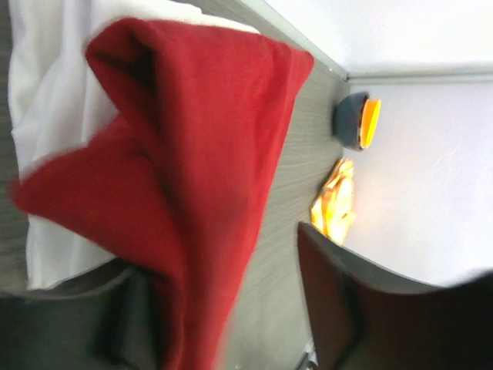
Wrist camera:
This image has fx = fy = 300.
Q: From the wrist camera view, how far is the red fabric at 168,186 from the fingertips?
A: 4.7 centimeters
